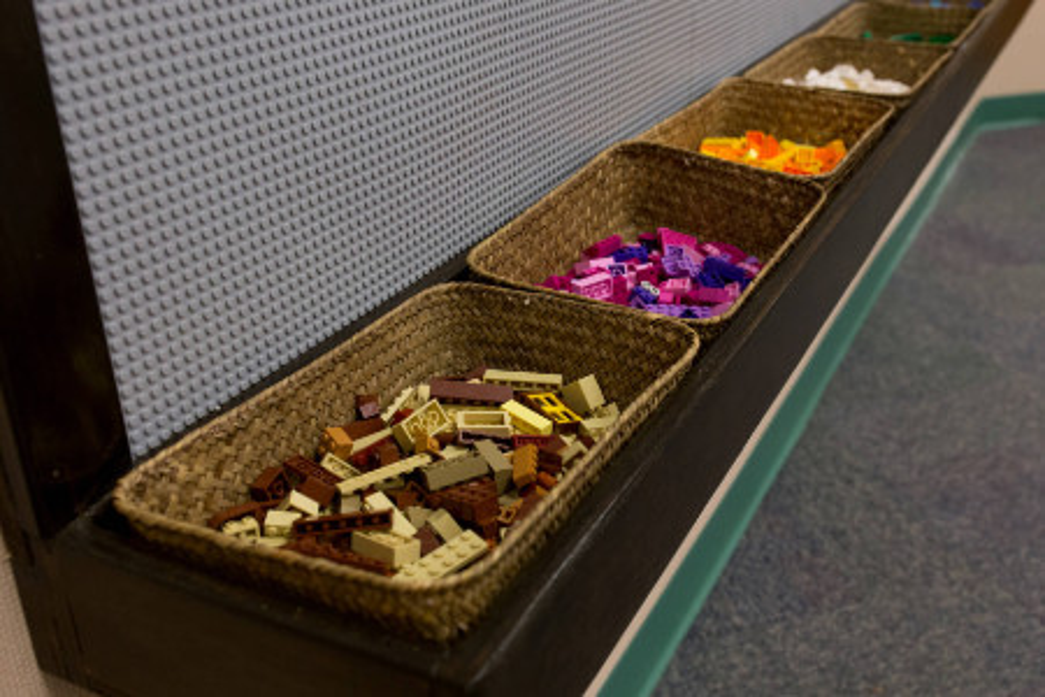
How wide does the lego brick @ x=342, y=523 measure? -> ~0.9 cm
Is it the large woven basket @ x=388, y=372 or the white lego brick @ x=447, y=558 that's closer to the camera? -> The white lego brick
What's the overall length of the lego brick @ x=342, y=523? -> ~4.5 cm
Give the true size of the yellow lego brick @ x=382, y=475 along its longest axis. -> ~4.6 cm
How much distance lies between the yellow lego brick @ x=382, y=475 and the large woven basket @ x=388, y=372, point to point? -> ~8.9 cm
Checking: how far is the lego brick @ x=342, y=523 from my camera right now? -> ~69.4 cm
